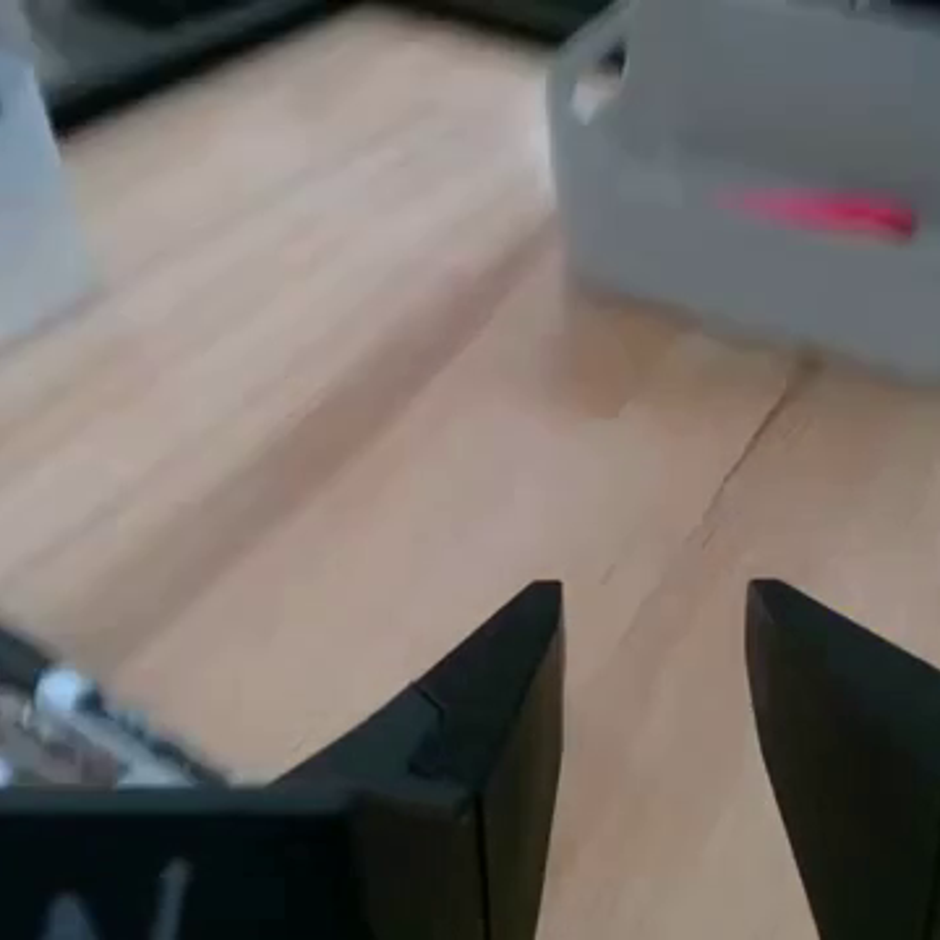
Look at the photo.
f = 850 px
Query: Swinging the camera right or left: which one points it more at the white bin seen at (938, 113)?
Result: Right.
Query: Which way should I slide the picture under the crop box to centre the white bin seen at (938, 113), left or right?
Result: Left.
